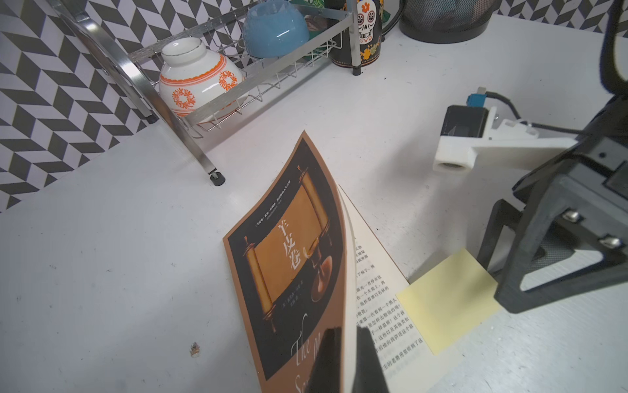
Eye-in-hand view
**From which side should air be blown at the yellow sticky note @ [448, 300] to move it toward the photo's middle, right or left?**
Right.

**For the longest reach from an image edge to the yellow sticky note @ [448, 300], should the arm enter from the right or left edge?**
Left.

